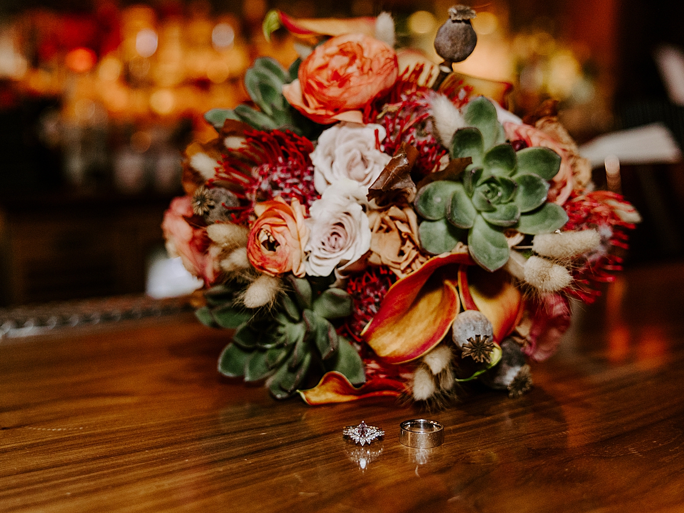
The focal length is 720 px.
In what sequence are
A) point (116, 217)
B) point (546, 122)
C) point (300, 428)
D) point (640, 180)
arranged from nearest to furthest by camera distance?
point (300, 428) < point (546, 122) < point (640, 180) < point (116, 217)

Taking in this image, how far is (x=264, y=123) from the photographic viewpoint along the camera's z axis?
61cm

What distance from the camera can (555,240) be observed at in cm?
52

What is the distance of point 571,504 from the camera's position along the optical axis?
0.40m

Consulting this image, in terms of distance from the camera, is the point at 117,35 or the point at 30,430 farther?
the point at 117,35

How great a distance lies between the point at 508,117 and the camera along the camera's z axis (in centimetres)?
61

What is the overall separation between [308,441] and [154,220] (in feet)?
6.36

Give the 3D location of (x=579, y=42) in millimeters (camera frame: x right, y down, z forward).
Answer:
(1056, -952, 3177)

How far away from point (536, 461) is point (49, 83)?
2.38m

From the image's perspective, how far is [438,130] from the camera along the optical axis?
1.77 feet

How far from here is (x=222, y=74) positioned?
8.62 feet

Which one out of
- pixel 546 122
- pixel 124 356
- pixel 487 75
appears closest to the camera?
pixel 546 122

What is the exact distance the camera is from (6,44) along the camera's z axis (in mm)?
2483

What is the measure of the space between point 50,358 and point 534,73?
2598mm

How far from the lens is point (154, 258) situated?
2.34m

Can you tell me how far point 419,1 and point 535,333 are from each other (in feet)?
8.46

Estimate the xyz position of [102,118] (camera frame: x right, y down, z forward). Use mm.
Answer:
(-798, -461, 2429)

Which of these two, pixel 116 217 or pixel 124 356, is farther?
pixel 116 217

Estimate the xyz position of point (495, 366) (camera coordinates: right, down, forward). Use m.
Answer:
(0.12, 0.09, 0.58)

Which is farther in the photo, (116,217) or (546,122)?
(116,217)

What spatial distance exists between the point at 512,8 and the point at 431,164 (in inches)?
115

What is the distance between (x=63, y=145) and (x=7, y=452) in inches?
82.3

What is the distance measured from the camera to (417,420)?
1.65 feet
